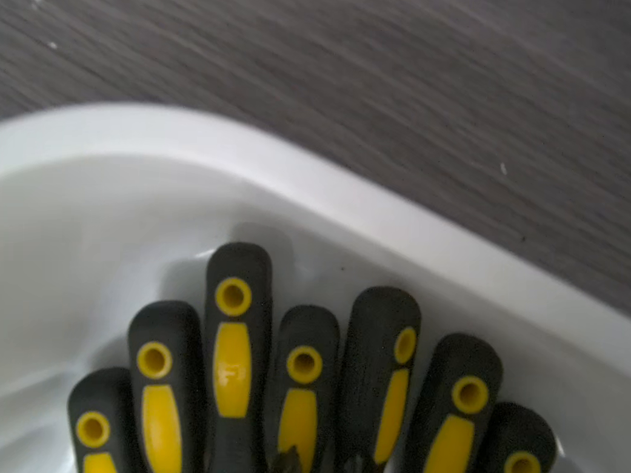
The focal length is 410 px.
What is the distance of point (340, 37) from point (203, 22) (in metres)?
0.037

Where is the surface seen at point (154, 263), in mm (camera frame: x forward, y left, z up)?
(110, 43, -7)

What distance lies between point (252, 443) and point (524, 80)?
0.112 metres

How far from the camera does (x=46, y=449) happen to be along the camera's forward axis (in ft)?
0.377

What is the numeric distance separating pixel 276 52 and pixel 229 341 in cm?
7.2

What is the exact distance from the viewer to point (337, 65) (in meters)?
0.110

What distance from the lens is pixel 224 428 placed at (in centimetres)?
9.9

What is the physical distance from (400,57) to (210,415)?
0.100 meters

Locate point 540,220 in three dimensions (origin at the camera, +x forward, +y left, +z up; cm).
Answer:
(10.8, -6.1, 0.4)

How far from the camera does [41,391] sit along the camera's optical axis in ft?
0.368

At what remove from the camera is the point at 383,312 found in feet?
0.315

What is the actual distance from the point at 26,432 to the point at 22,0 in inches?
4.31

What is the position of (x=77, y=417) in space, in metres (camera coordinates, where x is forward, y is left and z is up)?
(0.103, 0.059, -0.042)

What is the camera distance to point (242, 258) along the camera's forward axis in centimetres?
9.8

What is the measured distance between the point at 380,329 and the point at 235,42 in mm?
80

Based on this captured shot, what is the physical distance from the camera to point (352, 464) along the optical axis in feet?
0.281

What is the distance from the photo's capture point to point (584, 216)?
108 millimetres

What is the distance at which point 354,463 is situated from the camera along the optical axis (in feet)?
0.282
